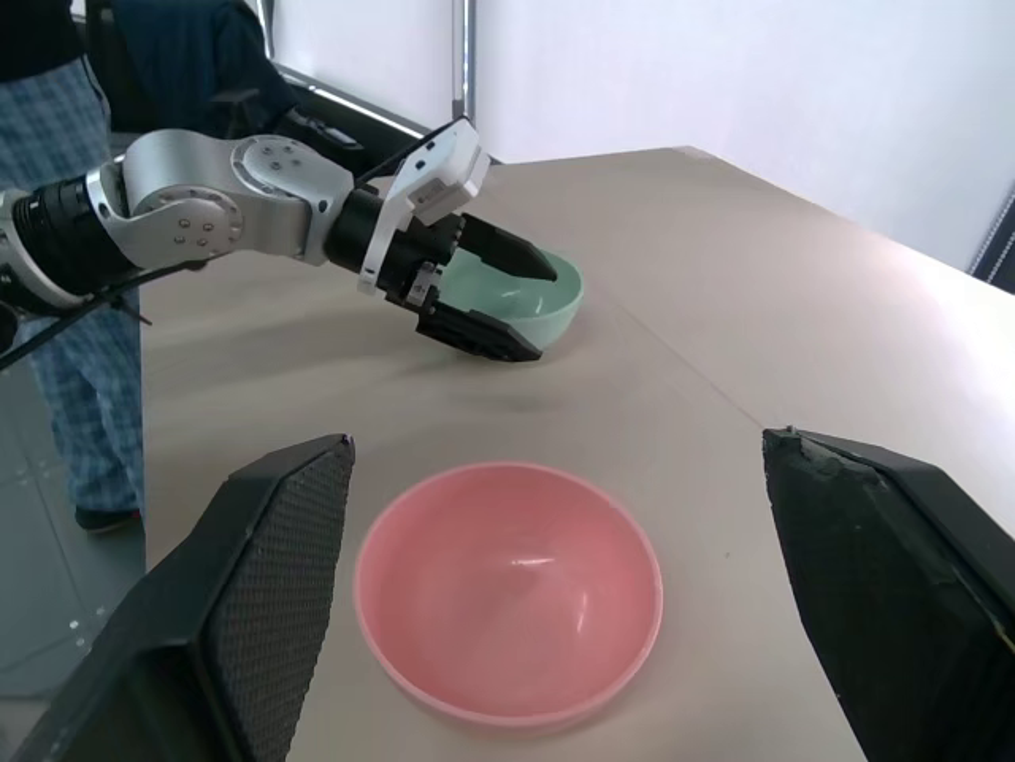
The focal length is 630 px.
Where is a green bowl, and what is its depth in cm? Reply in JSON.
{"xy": [538, 300], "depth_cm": 50.4}
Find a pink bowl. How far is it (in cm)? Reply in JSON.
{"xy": [508, 592], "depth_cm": 31.5}
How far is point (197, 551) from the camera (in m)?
0.065
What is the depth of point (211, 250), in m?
0.346
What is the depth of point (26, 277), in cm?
33.3
